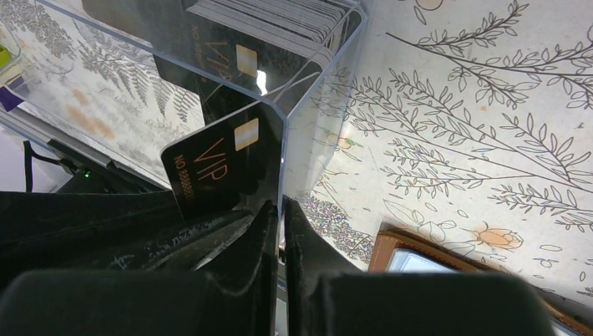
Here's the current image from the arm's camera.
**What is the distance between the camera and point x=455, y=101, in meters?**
0.140 m.

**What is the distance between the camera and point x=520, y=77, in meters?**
0.121 m.

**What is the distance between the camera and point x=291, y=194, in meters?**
0.165 m.

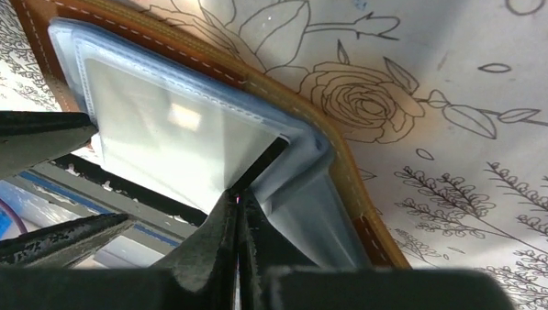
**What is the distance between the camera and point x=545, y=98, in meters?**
0.070 m.

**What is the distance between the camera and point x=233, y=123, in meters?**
0.099 m.

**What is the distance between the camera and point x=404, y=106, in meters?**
0.084 m.

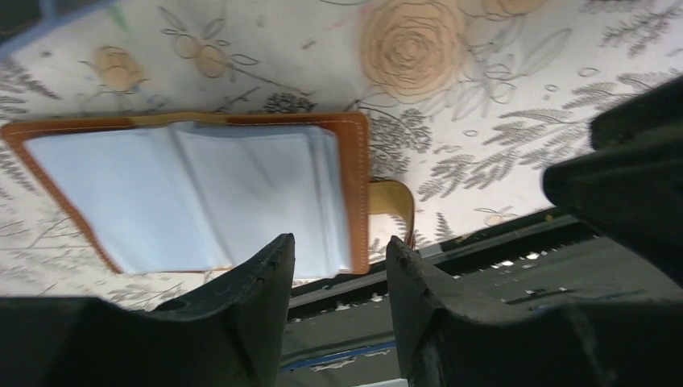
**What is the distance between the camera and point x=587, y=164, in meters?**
0.080 m.

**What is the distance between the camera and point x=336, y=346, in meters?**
0.279 m.

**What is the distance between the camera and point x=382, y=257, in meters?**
0.208 m.

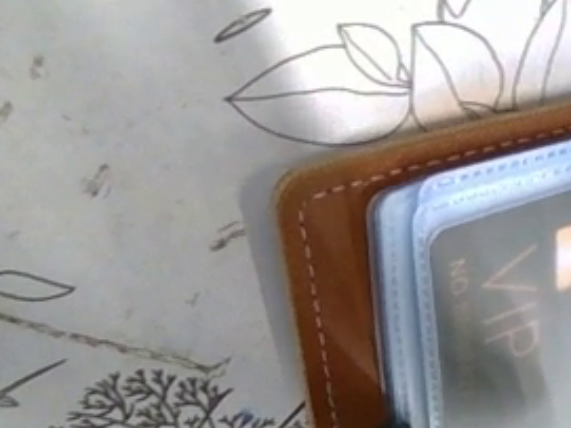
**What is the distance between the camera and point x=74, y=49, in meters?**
0.117 m.

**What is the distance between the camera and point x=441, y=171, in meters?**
0.131 m.

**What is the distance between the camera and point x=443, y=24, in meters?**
0.130 m.

